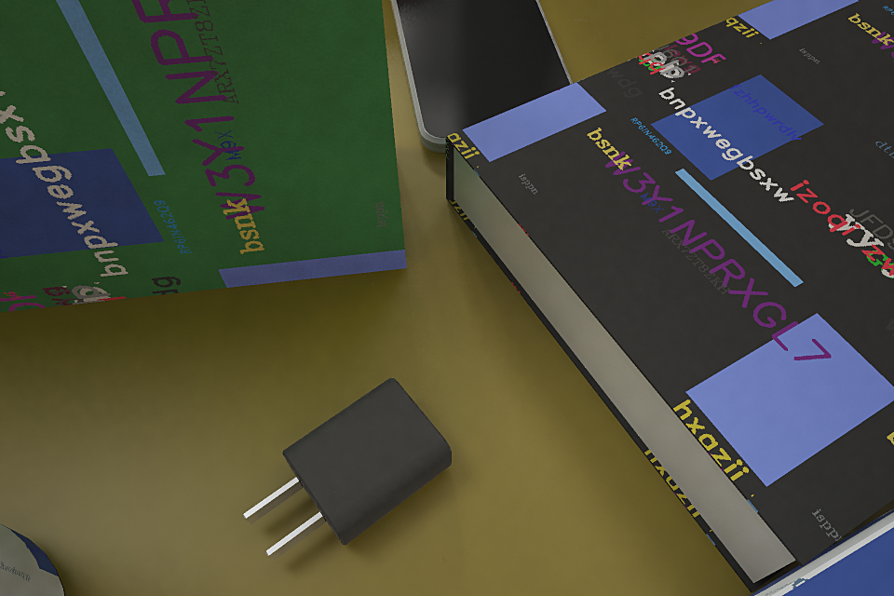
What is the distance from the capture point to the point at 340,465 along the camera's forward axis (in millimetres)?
194

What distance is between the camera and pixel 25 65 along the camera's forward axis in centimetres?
16.4

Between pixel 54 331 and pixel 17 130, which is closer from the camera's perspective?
pixel 17 130

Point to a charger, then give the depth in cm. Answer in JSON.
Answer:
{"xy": [360, 465], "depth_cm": 19.4}

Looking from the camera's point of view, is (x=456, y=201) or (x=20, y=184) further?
(x=456, y=201)

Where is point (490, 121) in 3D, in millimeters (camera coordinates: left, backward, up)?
(-16, -247, 64)

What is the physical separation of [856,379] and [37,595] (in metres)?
0.224

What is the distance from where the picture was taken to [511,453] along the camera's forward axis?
0.702 ft

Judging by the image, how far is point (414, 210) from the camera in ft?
0.882

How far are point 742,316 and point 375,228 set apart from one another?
118 millimetres

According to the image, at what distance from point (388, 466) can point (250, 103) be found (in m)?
0.106

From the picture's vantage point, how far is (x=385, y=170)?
0.687 ft

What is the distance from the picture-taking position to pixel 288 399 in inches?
8.84

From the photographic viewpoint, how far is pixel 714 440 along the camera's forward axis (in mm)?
180

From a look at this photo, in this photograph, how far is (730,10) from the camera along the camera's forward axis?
339mm

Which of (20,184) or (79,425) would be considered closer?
(20,184)

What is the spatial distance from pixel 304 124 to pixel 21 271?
11.4cm

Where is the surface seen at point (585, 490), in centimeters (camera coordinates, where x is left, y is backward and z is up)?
(-4.2, -20.8, -5.8)
